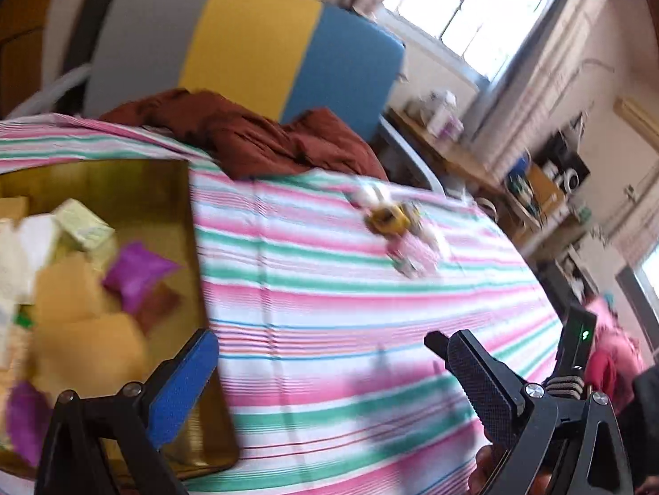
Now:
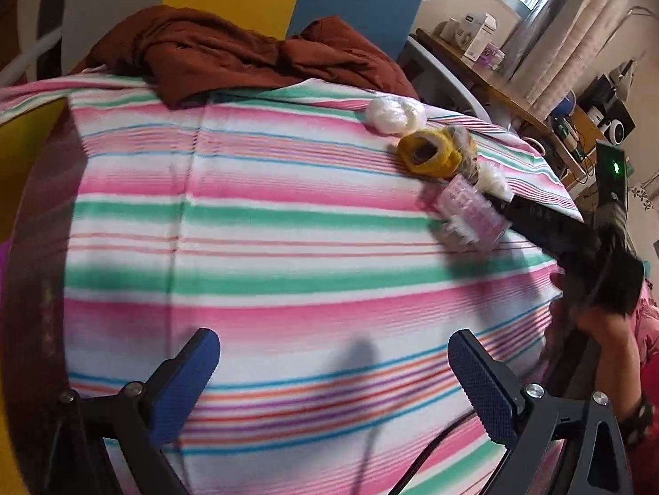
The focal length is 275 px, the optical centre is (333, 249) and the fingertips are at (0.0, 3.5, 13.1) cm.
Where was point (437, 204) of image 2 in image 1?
[397, 250]
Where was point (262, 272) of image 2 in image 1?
[307, 278]
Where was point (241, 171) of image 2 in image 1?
[287, 227]
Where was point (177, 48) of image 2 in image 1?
[238, 138]
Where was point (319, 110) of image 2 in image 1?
[323, 191]
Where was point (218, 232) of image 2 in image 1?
[282, 257]
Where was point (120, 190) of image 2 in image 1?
[219, 227]
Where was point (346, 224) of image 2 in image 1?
[346, 259]
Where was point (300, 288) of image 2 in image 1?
[327, 288]
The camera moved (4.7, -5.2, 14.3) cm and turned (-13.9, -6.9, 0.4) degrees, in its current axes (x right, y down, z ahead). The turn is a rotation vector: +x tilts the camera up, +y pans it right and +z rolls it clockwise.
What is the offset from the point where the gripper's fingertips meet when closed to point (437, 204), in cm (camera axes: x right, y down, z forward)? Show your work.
Same point in image 1: (397, 250)
Lens distortion: too large to triangulate
Depth by eye: about 23.1 cm
Right of the camera: about 9.4 cm
Down from the camera: about -4.1 cm
Offset = (right, down, depth) - fingertips = (9.4, -4.1, 23.1) - (0.0, 3.5, 13.1) = (9.4, -7.6, 10.0) cm
Between the fingers? no
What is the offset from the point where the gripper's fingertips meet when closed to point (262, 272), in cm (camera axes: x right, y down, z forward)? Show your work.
Same point in image 1: (307, 278)
Lens distortion: small
With the camera's turn undone = (307, 278) rotated by (13.9, 6.9, -0.4) degrees = (340, 211)
Parallax in x = 340 - 262 = 78 px
Pixels from centre = 340 - 333 = 7 px
Depth = (focal length * move right - pixels from centre * move ahead) / parallax = (275 * 4.7 - 7 * 14.3) / 78 = (1292.5 - 100.1) / 78 = 1192.4 / 78 = 15.3 cm
Right of the camera: about -4.1 cm
Down from the camera: about 1.3 cm
Offset = (right, down, depth) - fingertips = (-4.1, 1.3, 15.3) - (0.0, 3.5, 13.1) = (-4.1, -2.2, 2.2) cm
Between the fingers? no
